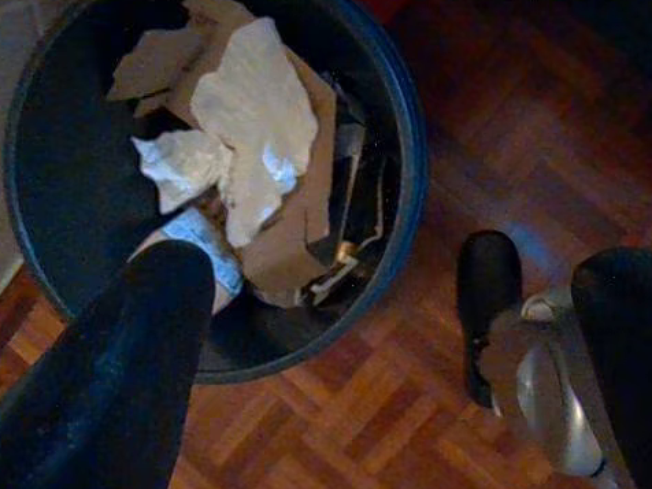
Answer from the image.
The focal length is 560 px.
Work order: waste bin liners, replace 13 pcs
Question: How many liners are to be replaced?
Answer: The work order says to replace 13 pcs.

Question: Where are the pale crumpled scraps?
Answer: In the bin, on brown cardboard

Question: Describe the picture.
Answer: A round dark bin holding torn brown cardboard and crumpled pale scraps stands on a wooden floor, with dark gripper fingers at the edges of the view.

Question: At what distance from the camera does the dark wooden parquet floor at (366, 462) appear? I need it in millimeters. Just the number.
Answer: 614

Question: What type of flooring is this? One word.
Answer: Parquet

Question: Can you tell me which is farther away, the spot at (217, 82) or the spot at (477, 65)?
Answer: spot at (477, 65)

